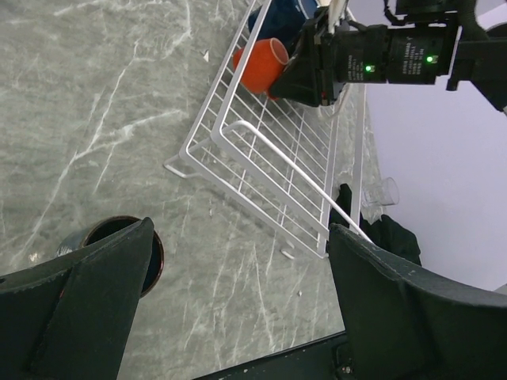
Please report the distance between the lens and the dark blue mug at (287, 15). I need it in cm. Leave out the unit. 42.5
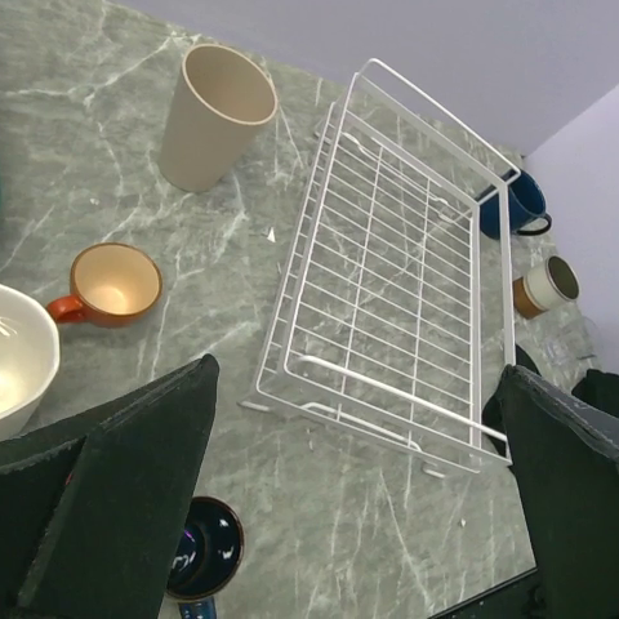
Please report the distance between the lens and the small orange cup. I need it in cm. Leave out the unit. 39.0
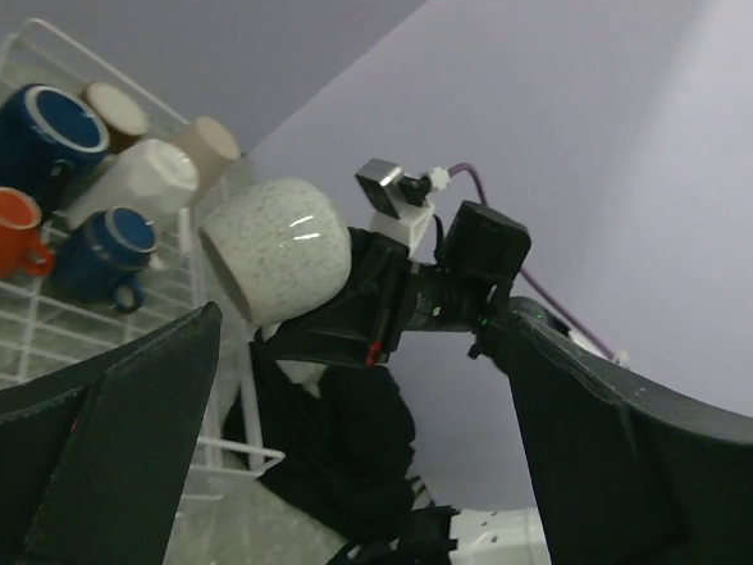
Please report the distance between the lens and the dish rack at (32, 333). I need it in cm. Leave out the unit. 43.2
